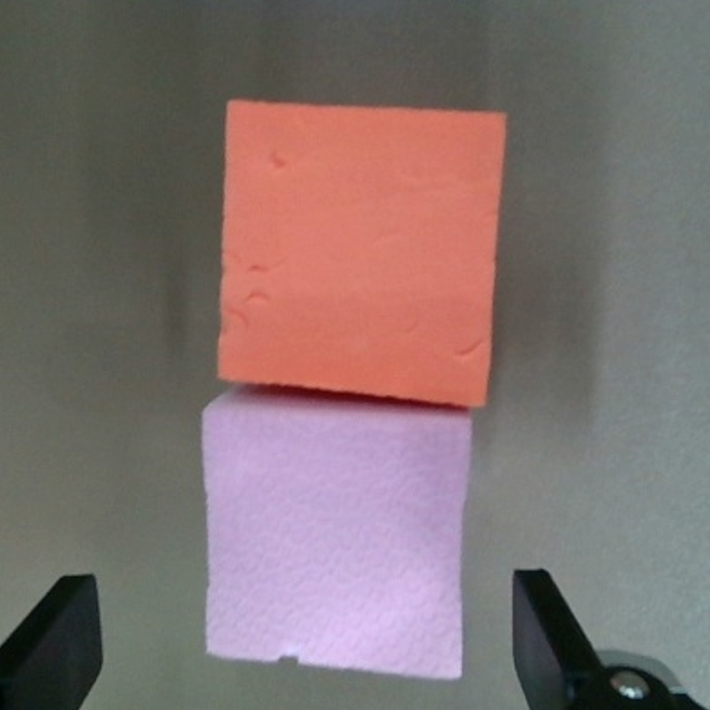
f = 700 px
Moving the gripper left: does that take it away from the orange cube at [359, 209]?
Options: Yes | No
Yes
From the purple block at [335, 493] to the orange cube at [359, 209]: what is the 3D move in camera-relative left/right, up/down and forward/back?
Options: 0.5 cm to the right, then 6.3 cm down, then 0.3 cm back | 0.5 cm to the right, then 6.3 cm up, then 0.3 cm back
0.5 cm to the right, then 6.3 cm up, then 0.3 cm back
